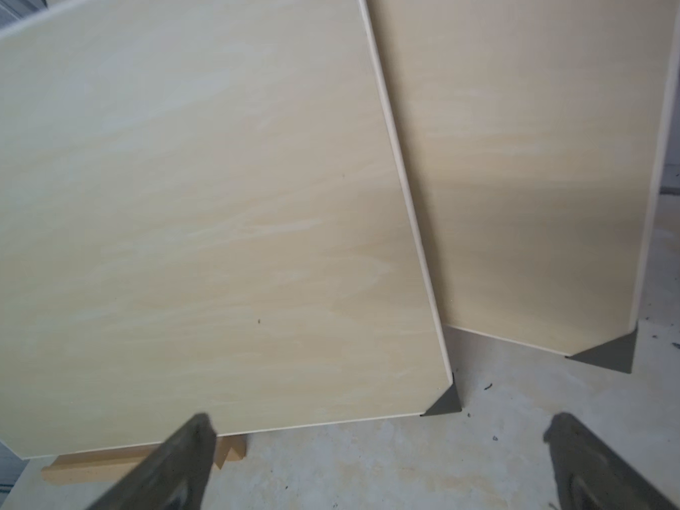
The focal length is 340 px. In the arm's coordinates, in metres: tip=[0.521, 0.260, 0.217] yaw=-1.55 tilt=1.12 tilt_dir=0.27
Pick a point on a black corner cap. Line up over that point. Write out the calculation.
Black corner cap: pixel (612, 356)
Spot straight below the gripper: (511, 453)
Offset right in the image ~ 0.073 m
Offset up in the image ~ 0.039 m
Image right, in the arm's axes = (cos(yaw), sin(yaw)) = (cos(-1.55), sin(-1.55)) = (0.021, -1.000)
Image up, in the arm's axes = (-sin(yaw), cos(yaw)) = (1.000, 0.021)
Move = offset right * image right + offset up * image up = 0.073 * (0.021, -1.000) + 0.039 * (1.000, 0.021) = (0.041, -0.072) m
Target = tip + move = (0.521, 0.260) + (0.041, -0.072) = (0.562, 0.188) m
Length of the move = sqrt(0.041**2 + (-0.072)**2) = 0.083 m
Lined up already (within 0.02 m)? 0.083 >= 0.02, so no
